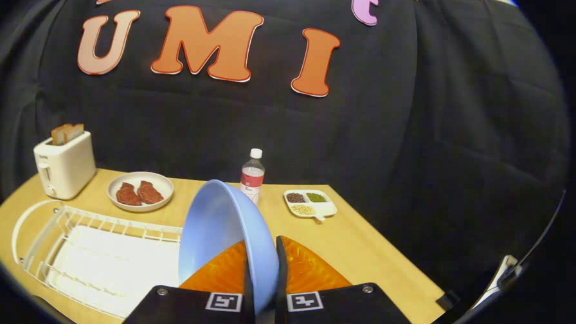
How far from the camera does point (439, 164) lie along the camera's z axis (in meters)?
0.742

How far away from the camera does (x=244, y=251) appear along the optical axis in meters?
0.121

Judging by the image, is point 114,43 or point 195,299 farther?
point 114,43

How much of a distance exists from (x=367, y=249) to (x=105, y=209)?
0.681 metres

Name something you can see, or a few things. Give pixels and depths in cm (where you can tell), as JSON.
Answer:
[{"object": "white toaster", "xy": [63, 168]}, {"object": "wooden table", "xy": [360, 258], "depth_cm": 43.5}, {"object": "small water bottle", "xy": [252, 175]}, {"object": "light-blue plate", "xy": [218, 229]}, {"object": "white wire dish rack", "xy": [39, 233]}]

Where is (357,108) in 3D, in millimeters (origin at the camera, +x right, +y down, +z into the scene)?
(282, -237, 788)

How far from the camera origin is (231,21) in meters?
0.538

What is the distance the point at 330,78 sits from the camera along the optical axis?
0.715 metres

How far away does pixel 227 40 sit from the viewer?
1.853 ft

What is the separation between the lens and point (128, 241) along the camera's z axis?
0.310 metres

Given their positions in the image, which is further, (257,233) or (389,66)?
(389,66)

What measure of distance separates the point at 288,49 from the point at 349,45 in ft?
0.837

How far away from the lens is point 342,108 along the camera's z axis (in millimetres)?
773

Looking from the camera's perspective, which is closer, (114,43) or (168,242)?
(168,242)

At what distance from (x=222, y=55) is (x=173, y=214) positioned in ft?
1.896

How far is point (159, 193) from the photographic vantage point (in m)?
0.506

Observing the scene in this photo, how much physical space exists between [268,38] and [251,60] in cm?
11.2

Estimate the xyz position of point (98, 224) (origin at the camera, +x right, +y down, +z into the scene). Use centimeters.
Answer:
(-42.0, 17.6, 30.8)
